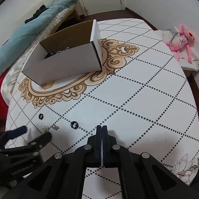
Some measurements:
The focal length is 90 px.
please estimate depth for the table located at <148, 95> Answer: 14.3 cm
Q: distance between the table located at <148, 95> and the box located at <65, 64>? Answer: 15.7 cm
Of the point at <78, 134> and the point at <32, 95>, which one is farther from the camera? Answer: the point at <32, 95>
